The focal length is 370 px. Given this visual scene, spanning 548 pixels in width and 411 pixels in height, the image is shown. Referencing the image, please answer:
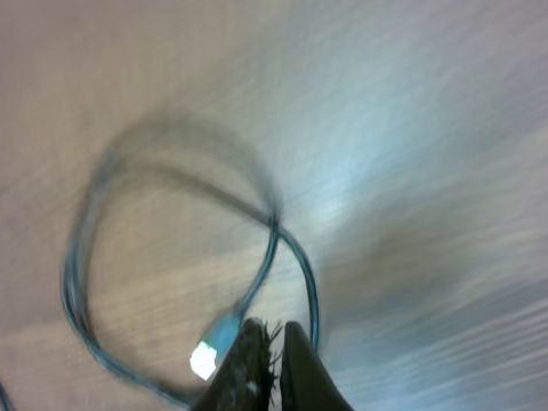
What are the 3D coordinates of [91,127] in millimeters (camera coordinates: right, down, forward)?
(-124, -53, 254)

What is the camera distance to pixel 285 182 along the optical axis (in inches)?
8.63

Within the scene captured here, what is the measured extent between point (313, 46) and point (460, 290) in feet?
0.52

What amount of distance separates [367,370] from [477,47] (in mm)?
186

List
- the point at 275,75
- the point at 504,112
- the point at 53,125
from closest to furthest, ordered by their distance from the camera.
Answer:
the point at 504,112
the point at 275,75
the point at 53,125

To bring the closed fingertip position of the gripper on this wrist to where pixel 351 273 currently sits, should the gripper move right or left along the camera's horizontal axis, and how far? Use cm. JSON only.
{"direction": "right", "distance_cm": 4.2}

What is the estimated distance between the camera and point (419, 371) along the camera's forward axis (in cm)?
20.1

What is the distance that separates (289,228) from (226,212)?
0.04 m

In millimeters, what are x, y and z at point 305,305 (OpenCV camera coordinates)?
(19, 58, 217)

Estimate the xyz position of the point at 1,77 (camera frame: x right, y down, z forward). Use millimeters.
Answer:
(-201, -95, 274)

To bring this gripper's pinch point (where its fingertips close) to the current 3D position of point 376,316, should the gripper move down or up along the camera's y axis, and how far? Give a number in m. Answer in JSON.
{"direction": "down", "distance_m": 0.028}

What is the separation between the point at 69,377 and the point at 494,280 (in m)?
0.28

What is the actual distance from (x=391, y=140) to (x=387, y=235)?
5.3 cm

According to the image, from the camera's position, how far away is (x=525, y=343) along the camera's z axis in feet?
0.61

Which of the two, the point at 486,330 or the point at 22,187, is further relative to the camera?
the point at 22,187

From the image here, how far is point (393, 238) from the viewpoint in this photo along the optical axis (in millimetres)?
204

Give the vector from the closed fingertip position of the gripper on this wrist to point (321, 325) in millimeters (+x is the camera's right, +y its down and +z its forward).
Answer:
(26, 35, 120)

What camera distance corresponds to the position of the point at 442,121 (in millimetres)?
197

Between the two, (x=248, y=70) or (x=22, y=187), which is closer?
(x=248, y=70)

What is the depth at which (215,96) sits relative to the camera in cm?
23.0

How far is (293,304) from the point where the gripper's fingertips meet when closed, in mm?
126

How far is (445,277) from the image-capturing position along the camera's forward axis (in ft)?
0.65

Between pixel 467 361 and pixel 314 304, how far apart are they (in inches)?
3.40

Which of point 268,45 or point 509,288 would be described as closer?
point 509,288

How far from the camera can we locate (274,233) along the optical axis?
22.1 cm

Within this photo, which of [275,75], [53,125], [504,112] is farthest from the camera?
[53,125]

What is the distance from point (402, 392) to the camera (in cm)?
20.3
